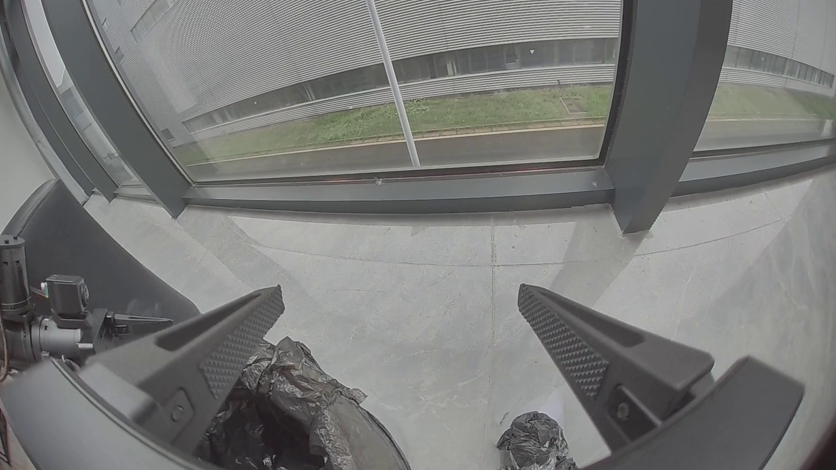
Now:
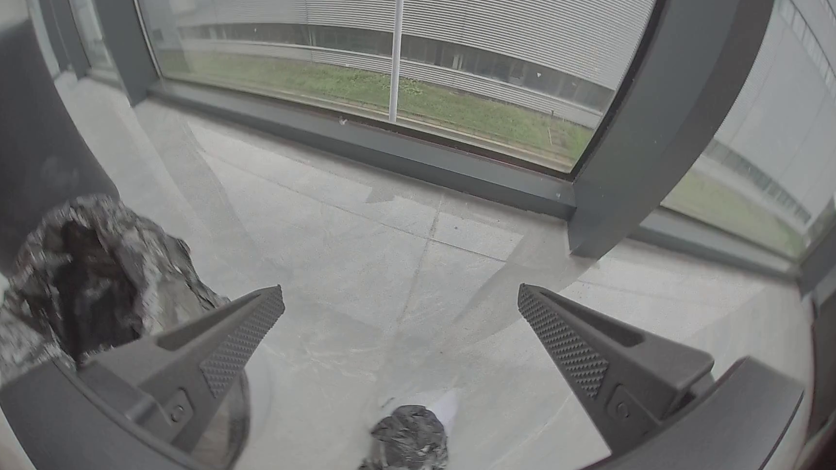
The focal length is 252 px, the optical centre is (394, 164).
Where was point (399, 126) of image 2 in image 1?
[428, 169]
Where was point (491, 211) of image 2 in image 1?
[539, 220]
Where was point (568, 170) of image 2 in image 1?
[596, 156]
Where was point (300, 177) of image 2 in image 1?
[358, 245]
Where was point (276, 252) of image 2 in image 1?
[363, 320]
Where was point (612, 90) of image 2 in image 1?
[611, 72]
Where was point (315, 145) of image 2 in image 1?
[360, 210]
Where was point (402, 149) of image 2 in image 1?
[441, 191]
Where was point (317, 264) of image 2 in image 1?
[403, 320]
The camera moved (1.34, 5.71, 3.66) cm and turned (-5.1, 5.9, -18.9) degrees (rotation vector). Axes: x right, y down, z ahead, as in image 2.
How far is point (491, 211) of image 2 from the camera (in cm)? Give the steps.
Match in image 1: (539, 220)
Lens distortion: too large to triangulate
Estimated depth ≈ 43.6 cm
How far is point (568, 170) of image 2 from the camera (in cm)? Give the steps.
Match in image 1: (596, 156)
Lens distortion: too large to triangulate
Estimated depth ≈ 42.8 cm
